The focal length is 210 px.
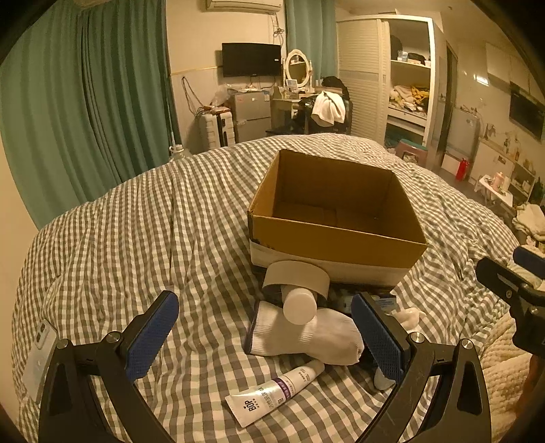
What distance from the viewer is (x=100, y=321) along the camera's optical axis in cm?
24.0

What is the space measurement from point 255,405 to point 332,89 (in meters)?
2.949

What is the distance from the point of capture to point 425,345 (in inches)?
2.14

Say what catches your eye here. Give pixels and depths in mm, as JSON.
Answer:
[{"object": "cardboard box", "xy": [341, 239], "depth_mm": 208}, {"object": "white bottle", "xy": [299, 305], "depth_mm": 186}, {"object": "tape roll", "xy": [296, 278], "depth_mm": 225}, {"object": "gingham-covered bed", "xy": [136, 218], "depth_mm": 419}, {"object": "tube", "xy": [276, 392], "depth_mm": 151}, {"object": "white sock", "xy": [307, 337], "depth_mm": 191}]

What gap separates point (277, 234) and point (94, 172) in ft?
6.243

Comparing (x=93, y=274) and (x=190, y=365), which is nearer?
(x=190, y=365)

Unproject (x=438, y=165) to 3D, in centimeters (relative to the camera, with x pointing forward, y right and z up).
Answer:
(231.2, 273.0, 105.8)

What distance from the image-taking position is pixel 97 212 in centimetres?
42.8

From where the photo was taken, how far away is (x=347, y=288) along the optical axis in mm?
263

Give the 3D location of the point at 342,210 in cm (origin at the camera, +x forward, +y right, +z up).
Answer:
(39.0, 15.3, 4.5)

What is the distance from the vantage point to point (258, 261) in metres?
0.268

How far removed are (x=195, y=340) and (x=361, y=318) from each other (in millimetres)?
194

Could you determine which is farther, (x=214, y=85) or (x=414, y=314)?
(x=214, y=85)

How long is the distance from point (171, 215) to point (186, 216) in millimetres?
39

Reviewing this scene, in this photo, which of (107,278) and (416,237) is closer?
(416,237)

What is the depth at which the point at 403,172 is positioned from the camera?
0.580 m

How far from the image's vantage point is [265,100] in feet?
6.249

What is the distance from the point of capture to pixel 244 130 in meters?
1.952
